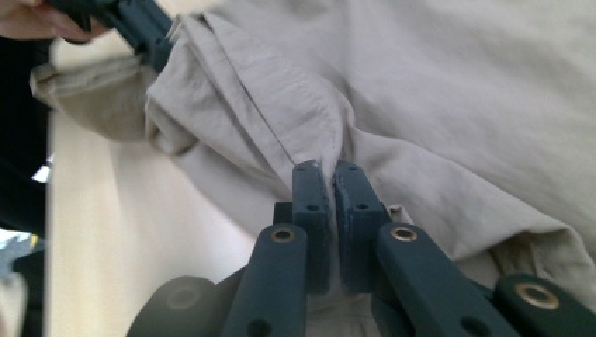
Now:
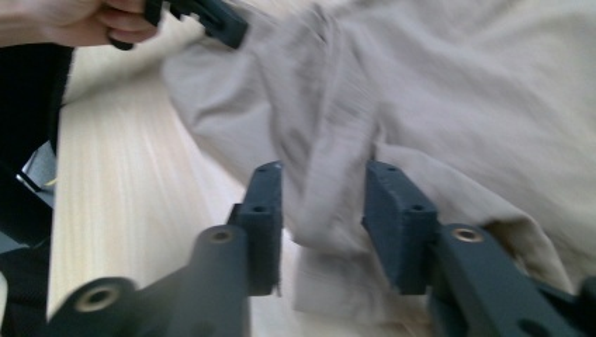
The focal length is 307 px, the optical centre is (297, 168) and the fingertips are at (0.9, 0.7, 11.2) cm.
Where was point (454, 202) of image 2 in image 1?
[465, 209]
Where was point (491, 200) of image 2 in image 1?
[515, 205]
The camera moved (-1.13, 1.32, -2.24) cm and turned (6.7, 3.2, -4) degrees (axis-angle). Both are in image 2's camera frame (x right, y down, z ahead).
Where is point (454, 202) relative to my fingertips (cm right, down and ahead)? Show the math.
In image 1: (465, 209)
Lens distortion: small
Without the rotation = (465, 209) rotated by (-6.7, -3.2, 4) degrees = (443, 256)
Disparity in y = 256 - 202 = 54 px
Pixels from centre = 256 - 168 = 88 px
Depth = (focal length * move down - pixels from centre * move ahead) / disparity = (307 * 1.32 - 88 * (-2.24)) / 54 = (405.24 - (-197.12)) / 54 = 602.36 / 54 = 11.2 cm
Right of the camera = (x - centre x) * depth / focal length = (454 - 297) * 11.2 / 307 = 5.7 cm
Down from the camera = (y - centre y) * depth / focal length = (202 - 168) * 11.2 / 307 = 1.2 cm
Offset = (right, down, depth) - fingertips = (5.7, 1.2, 11.2) - (0.9, 0.7, 11.2) = (4.8, 0.5, 0.0) cm
Between the fingers? maybe
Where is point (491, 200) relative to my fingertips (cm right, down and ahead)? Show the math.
In image 1: (515, 205)
Lens distortion: small
Without the rotation = (515, 205) rotated by (-6.7, -3.2, 4) degrees = (491, 254)
Disparity in y = 254 - 200 = 54 px
Pixels from centre = 254 - 168 = 86 px
Depth = (focal length * move down - pixels from centre * move ahead) / disparity = (307 * 1.32 - 86 * (-2.24)) / 54 = (405.24 - (-192.64)) / 54 = 597.88 / 54 = 11.1 cm
Right of the camera = (x - centre x) * depth / focal length = (491 - 297) * 11.1 / 307 = 7.0 cm
Down from the camera = (y - centre y) * depth / focal length = (200 - 168) * 11.1 / 307 = 1.2 cm
Offset = (right, down, depth) - fingertips = (7.0, 1.2, 11.1) - (0.9, 0.7, 11.2) = (6.1, 0.5, -0.1) cm
Between the fingers? no
